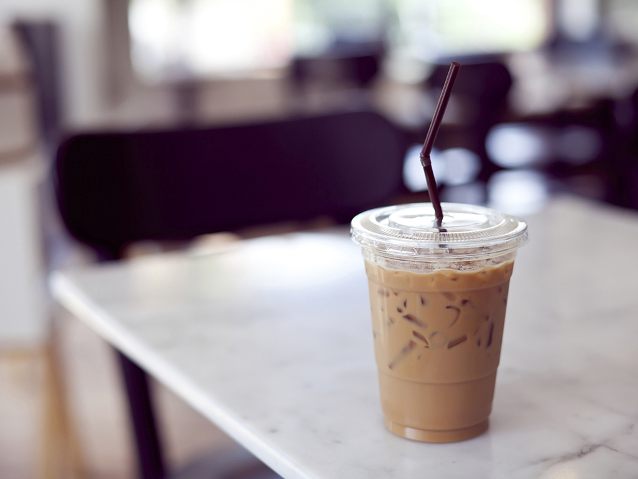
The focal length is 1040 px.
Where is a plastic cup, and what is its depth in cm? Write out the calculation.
Pixel: (437, 312)
Edges: (437, 440), (444, 203)
Apparent size = sqrt((444 - 437)**2 + (440 - 203)**2) = 237 px
Real size ~ 13.4 cm
Depth = focal length * real size / apparent size = 1040 * 13.4 / 237 = 58.8 cm
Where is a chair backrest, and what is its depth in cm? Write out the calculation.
Pixel: (224, 178)
Edges: (58, 196), (402, 158)
Apparent size = sqrt((402 - 58)**2 + (196 - 158)**2) = 346 px
Real size ~ 41.9 cm
Depth = focal length * real size / apparent size = 1040 * 41.9 / 346 = 125.9 cm
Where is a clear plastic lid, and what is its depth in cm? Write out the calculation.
Pixel: (436, 239)
Edges: (350, 230), (526, 234)
Apparent size = sqrt((526 - 350)**2 + (234 - 230)**2) = 176 px
Real size ~ 9.8 cm
Depth = focal length * real size / apparent size = 1040 * 9.8 / 176 = 57.9 cm
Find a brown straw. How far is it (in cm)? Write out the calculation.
Pixel: (433, 138)
Edges: (438, 224), (453, 61)
Apparent size = sqrt((453 - 438)**2 + (224 - 61)**2) = 164 px
Real size ~ 9.0 cm
Depth = focal length * real size / apparent size = 1040 * 9.0 / 164 = 57.1 cm
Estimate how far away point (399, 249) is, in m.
0.57
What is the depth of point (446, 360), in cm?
58.6
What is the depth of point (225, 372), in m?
0.71
